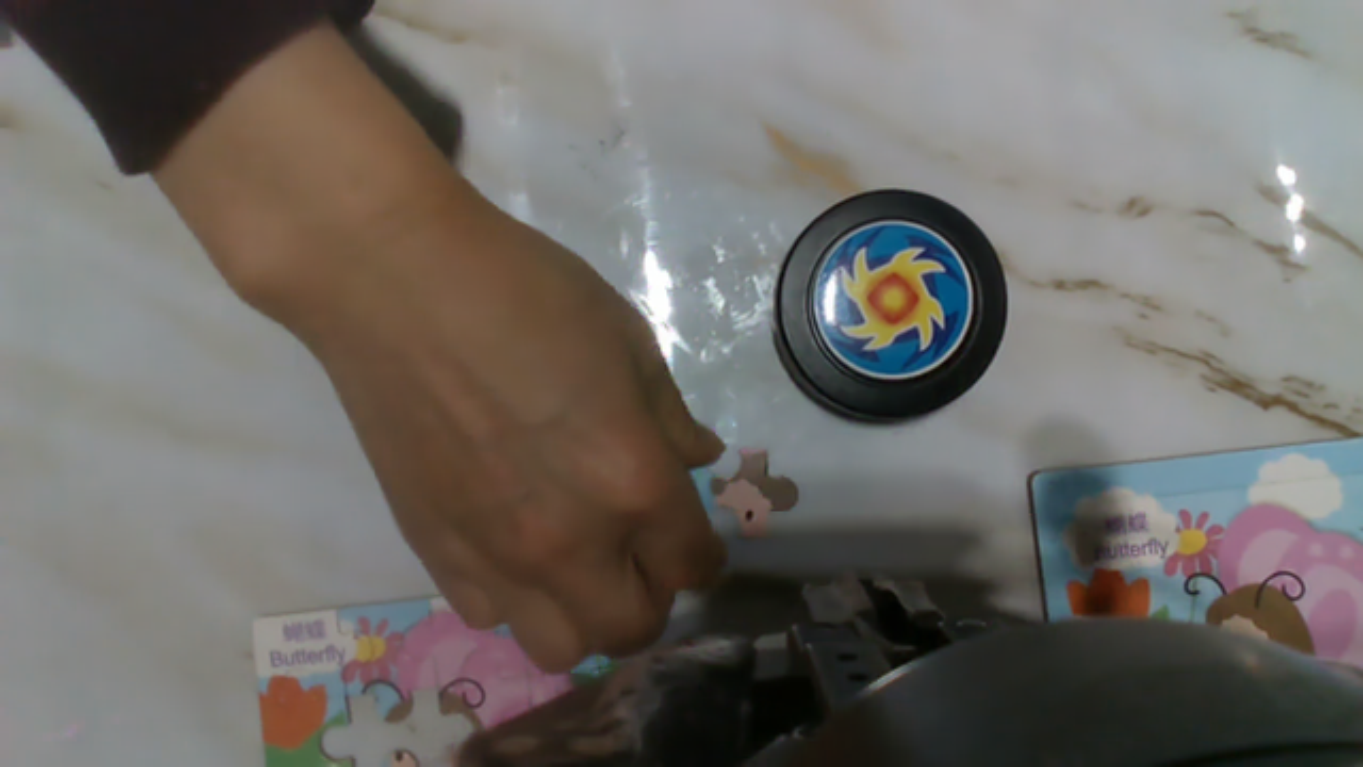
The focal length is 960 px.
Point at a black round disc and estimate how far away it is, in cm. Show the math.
Pixel: (891, 290)
Edge pixels: (776, 305), (1006, 305)
Span in the image = 1006 − 776 = 230 px
True span ≈ 7.2 cm
Depth = focal length × true span ÷ span in the image = 960 × 7.2 ÷ 230 = 30.1 cm
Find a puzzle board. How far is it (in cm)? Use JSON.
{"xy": [1204, 540], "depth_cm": 33.0}
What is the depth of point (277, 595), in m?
0.329
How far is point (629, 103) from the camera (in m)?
0.335
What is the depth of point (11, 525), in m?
0.330
